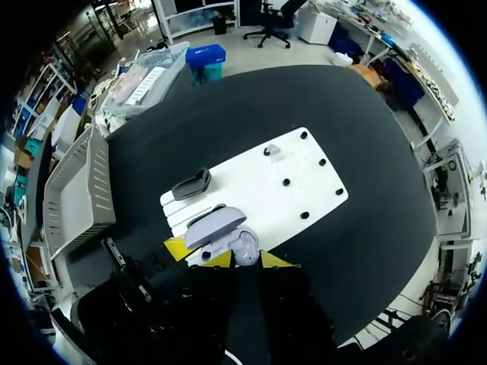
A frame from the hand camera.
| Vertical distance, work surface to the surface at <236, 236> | 14.8 cm |
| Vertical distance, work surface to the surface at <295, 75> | 0.0 cm |
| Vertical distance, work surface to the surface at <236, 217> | 15.1 cm |
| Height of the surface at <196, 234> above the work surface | 15.2 cm |
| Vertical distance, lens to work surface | 25.5 cm |
